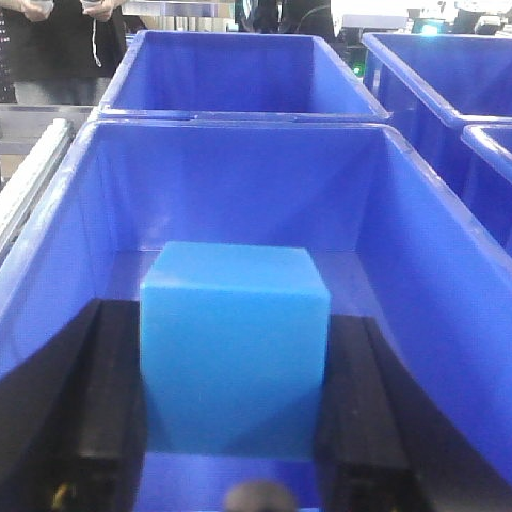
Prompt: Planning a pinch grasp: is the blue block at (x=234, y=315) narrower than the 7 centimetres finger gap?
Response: Yes

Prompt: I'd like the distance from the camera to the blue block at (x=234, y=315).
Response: 9.3 centimetres

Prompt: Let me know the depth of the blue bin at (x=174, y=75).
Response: 100.4 centimetres

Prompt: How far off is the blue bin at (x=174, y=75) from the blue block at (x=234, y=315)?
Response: 96.7 centimetres

